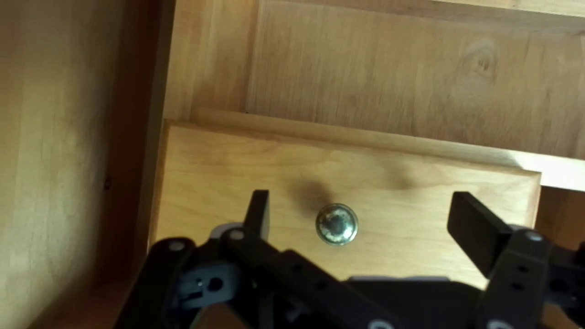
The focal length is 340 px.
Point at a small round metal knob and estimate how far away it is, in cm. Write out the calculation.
Pixel: (336, 223)
Opposite edges: (316, 224), (358, 224)
Apparent size = 358 - 316 = 42 px
True size ~ 2.0 cm
Depth = focal length * true size / apparent size = 340 * 2.0 / 42 = 16.2 cm
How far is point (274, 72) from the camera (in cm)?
33.2
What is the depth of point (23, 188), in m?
0.214
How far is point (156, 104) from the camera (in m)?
0.345
